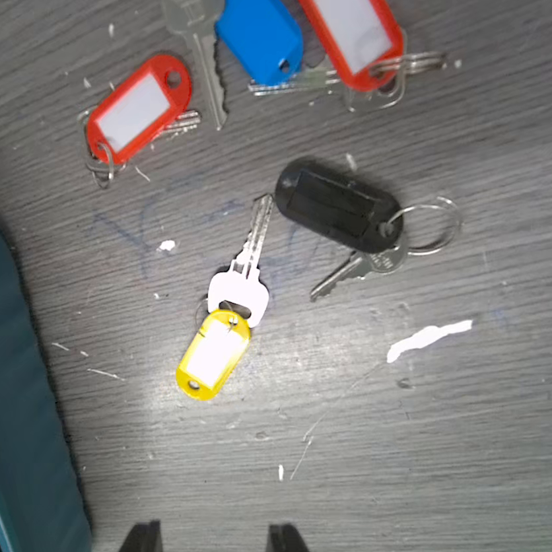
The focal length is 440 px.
If tape were laid horizontally from the left edge of the picture, which would it reach only using more tape, the yellow-tagged key at (220, 342) or the black-tagged key at (326, 201)? -> the black-tagged key
For a person facing the camera, which one is on their right, the black-tagged key at (326, 201) or the yellow-tagged key at (220, 342)? -> the yellow-tagged key
Using top-left origin pixel coordinates, which of the black-tagged key at (326, 201) or the yellow-tagged key at (220, 342) has the minimum vertical coordinate? -> the black-tagged key
If the items were numbered upward starting from the bottom of the picture, which of the black-tagged key at (326, 201) or the yellow-tagged key at (220, 342) gets the larger number? -> the black-tagged key
